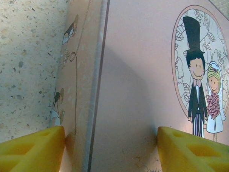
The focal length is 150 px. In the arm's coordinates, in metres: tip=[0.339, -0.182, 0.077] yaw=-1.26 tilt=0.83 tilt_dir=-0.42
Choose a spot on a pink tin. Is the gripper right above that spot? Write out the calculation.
Pink tin: pixel (130, 85)
Going straight down, the gripper lands at: (110, 135)
Offset right in the picture: about 0.006 m
Offset up in the picture: about 0.032 m
Picture right, in the arm's axes = (cos(yaw), sin(yaw)) = (cos(-1.26), sin(-1.26)) = (0.306, -0.952)
Picture up, in the arm's axes = (-sin(yaw), cos(yaw)) = (0.952, 0.306)
Move = offset right * picture right + offset up * picture up = 0.006 * (0.306, -0.952) + 0.032 * (0.952, 0.306) = (0.032, 0.004) m
Goal = tip + move = (0.339, -0.182) + (0.032, 0.004) = (0.371, -0.178) m
Length of the move = sqrt(0.032^2 + 0.004^2) = 0.032 m
Lined up (within 0.02 m)? 0.032 >= 0.02, so no
